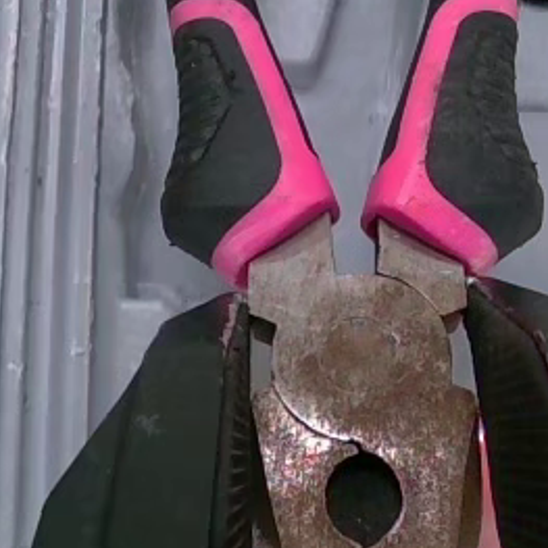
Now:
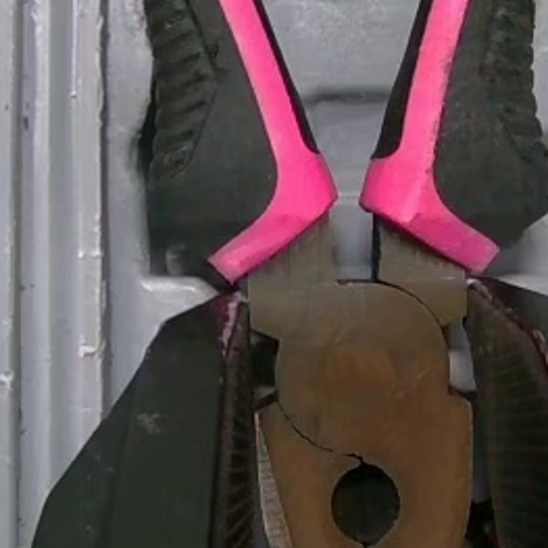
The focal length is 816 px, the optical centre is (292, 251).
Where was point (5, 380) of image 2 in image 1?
[16, 370]
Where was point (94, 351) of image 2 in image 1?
[83, 351]
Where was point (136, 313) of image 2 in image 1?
[115, 327]
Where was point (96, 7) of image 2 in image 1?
[95, 100]
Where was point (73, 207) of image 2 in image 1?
[72, 245]
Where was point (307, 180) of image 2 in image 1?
moved
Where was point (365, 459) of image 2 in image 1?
moved
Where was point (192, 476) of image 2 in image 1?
on the gripper
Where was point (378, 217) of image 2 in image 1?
on the gripper
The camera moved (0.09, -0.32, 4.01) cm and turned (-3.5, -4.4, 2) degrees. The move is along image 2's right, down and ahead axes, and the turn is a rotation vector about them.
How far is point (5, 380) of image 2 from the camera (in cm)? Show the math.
Same point in image 1: (16, 370)
Lens distortion: small
With the camera's turn undone = (16, 370) rotated by (3.5, 4.4, -2) degrees = (89, 326)
Parallax in x = 89 − 5 = 84 px
Pixels from centre = 89 − 292 = -203 px
Depth = (focal length × move right − pixels from centre × move ahead) ÷ parallax = (816 × 0.09 − (-203) × 4.01) ÷ 84 = (73.44 − (-814.03)) ÷ 84 = 887.47 ÷ 84 = 10.6 cm
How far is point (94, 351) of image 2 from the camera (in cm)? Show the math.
Same point in image 1: (83, 351)
Lens distortion: small
With the camera's turn undone = (83, 351) rotated by (3.5, 4.4, -2) degrees = (152, 305)
Parallax in x = 152 − 94 = 58 px
Pixels from centre = 152 − 292 = -140 px
Depth = (focal length × move right − pixels from centre × move ahead) ÷ parallax = (816 × 0.09 − (-140) × 4.01) ÷ 58 = (73.44 − (-561.4)) ÷ 58 = 634.84 ÷ 58 = 10.9 cm
